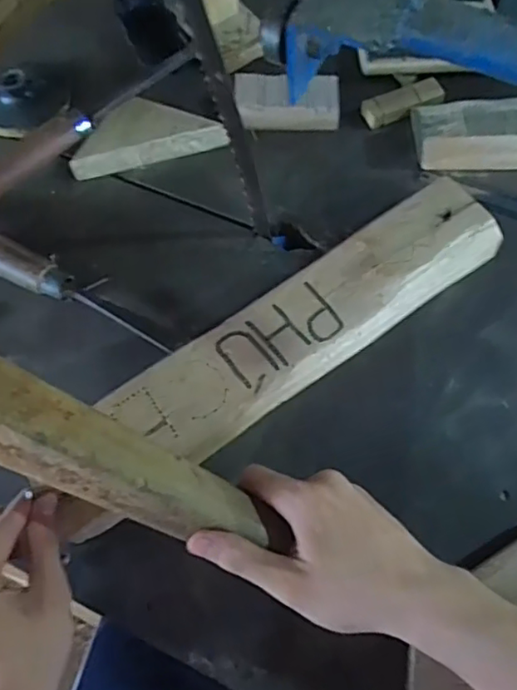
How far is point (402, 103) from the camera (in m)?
0.57
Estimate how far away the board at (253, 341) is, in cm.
46.2
